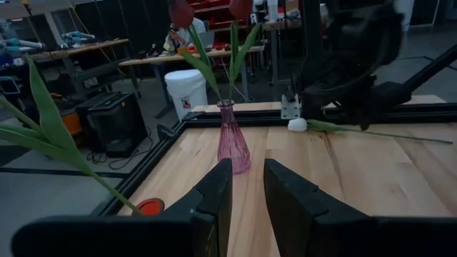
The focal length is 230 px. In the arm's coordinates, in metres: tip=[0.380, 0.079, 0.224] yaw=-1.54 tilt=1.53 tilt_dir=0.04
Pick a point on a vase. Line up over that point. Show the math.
Vase: pixel (232, 150)
Going straight down, the gripper lands: below the picture
Offset right in the picture ≈ -0.026 m
Offset up in the picture ≈ 0.317 m
Picture right, in the arm's axes = (cos(yaw), sin(yaw)) = (cos(-1.54), sin(-1.54)) = (0.031, -1.000)
Picture up, in the arm's axes = (-sin(yaw), cos(yaw)) = (1.000, 0.031)
Move = offset right * picture right + offset up * picture up = -0.026 * (0.031, -1.000) + 0.317 * (1.000, 0.031) = (0.316, 0.036) m
Target = tip + move = (0.380, 0.079) + (0.316, 0.036) = (0.696, 0.115) m
Distance to move = sqrt(0.316^2 + 0.036^2) = 0.318 m
Lined up before the move (within 0.02 m)? 0.318 >= 0.02, so no
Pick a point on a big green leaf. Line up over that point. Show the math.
Big green leaf: pixel (193, 60)
Going straight down, the gripper lands: below the picture
Offset right in the picture ≈ -0.065 m
Offset up in the picture ≈ 0.278 m
Picture right, in the arm's axes = (cos(yaw), sin(yaw)) = (cos(-1.54), sin(-1.54)) = (0.031, -1.000)
Picture up, in the arm's axes = (-sin(yaw), cos(yaw)) = (1.000, 0.031)
Move = offset right * picture right + offset up * picture up = -0.065 * (0.031, -1.000) + 0.278 * (1.000, 0.031) = (0.276, 0.074) m
Target = tip + move = (0.380, 0.079) + (0.276, 0.074) = (0.656, 0.153) m
Distance to move = sqrt(0.276^2 + 0.074^2) = 0.286 m
Lined up before the move (within 0.02 m)? 0.286 >= 0.02, so no
